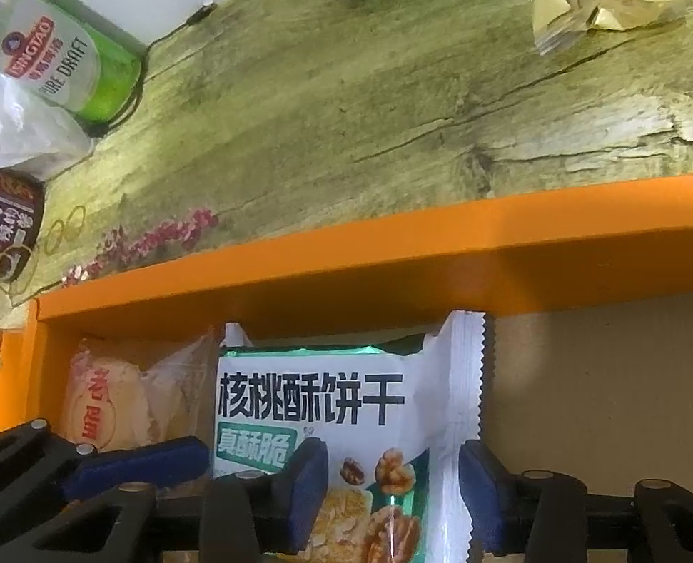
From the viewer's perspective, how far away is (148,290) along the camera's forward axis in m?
0.211

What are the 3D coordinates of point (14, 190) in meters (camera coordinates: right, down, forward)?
(-0.290, -0.084, 0.397)

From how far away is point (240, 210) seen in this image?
271 millimetres

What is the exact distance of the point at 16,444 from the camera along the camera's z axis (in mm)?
168

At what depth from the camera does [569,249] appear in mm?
130

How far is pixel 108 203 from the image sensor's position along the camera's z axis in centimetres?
35.3

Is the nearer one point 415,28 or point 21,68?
point 415,28

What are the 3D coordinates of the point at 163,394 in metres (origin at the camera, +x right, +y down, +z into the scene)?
(-0.079, 0.047, 0.215)

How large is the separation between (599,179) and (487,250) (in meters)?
0.071

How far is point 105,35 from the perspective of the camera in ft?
1.162

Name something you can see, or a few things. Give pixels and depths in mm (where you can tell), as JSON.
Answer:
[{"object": "wood-grain table", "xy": [463, 108], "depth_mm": 215}, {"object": "orange box", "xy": [463, 257], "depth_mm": 143}, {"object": "clear-wrapped pastry", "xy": [120, 393]}, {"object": "green beer can", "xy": [49, 51], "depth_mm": 309}]

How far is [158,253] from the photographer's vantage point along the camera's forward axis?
0.300 m

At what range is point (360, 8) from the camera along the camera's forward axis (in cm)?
26.9

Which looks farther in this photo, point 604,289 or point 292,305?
point 292,305

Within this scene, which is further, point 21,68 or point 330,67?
point 21,68

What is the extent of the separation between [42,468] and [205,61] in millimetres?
279

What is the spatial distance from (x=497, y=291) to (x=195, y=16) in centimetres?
32.7

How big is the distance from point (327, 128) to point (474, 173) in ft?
0.275
